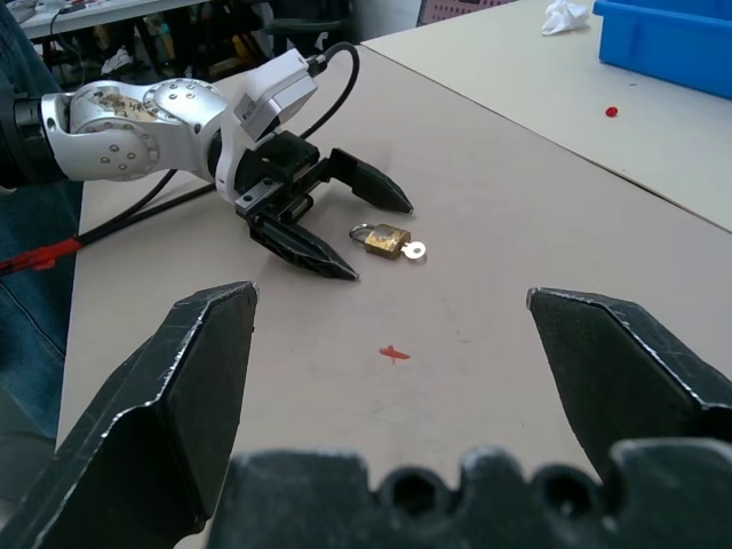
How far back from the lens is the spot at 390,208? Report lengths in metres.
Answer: 0.330 m.
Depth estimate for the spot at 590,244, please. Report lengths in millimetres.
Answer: 276 mm.
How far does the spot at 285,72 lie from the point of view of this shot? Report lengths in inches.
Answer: 10.4 in.
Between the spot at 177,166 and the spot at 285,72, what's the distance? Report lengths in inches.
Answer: 4.6 in.
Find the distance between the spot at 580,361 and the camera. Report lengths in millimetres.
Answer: 83 mm.
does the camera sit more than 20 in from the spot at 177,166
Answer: Nope.
